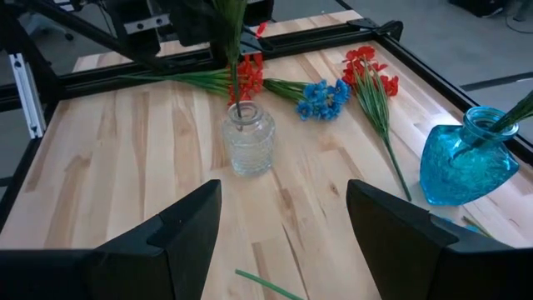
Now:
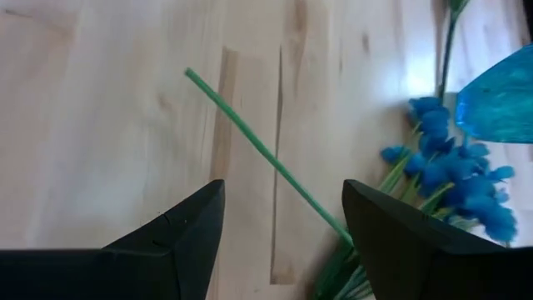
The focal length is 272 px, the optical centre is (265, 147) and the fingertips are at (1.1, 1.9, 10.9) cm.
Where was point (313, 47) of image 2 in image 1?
[301, 212]
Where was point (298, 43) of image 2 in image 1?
[291, 215]
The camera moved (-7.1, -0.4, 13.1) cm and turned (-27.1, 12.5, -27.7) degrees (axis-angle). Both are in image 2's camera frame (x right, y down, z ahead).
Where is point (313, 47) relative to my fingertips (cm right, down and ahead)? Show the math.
Same point in image 1: (301, 212)
Lens distortion: small
With the camera's turn undone = (301, 212) rotated by (27.1, -12.5, 27.7) degrees = (239, 80)
Shift in x = 239 - 313 = -74 px
Pixels from centre = 239 - 265 = -26 px
Depth = (focal length · move right - pixels from centre · move ahead) / shift = (272 · (-7.1) - (-26) · 13.1) / (-74) = (-1931.2 - (-340.6)) / (-74) = -1590.6 / (-74) = 21.5 cm
Right of the camera = (x - centre x) · depth / focal length = (313 - 265) · 21.5 / 272 = 3.8 cm
Down from the camera = (y - centre y) · depth / focal length = (47 - 147) · 21.5 / 272 = -7.9 cm
From the fingertips = (right, down, depth) - fingertips = (3.8, -7.9, 21.5) - (1.1, 1.9, 10.9) = (2.7, -9.8, 10.6) cm
Between the fingers? no
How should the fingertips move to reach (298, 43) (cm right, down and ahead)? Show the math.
Same point in image 1: (291, 215)
Lens distortion: small
With the camera's turn undone = (291, 215) rotated by (27.1, -12.5, 27.7) degrees = (229, 78)
Shift in x = 229 - 298 = -69 px
Pixels from centre = 229 - 265 = -36 px
Depth = (focal length · move right - pixels from centre · move ahead) / shift = (272 · (-7.1) - (-36) · 13.1) / (-69) = (-1931.2 - (-471.6)) / (-69) = -1459.6 / (-69) = 21.2 cm
Right of the camera = (x - centre x) · depth / focal length = (298 - 265) · 21.2 / 272 = 2.6 cm
Down from the camera = (y - centre y) · depth / focal length = (43 - 147) · 21.2 / 272 = -8.1 cm
From the fingertips = (right, down, depth) - fingertips = (2.6, -8.1, 21.2) - (1.1, 1.9, 10.9) = (1.5, -10.0, 10.3) cm
Between the fingers? no
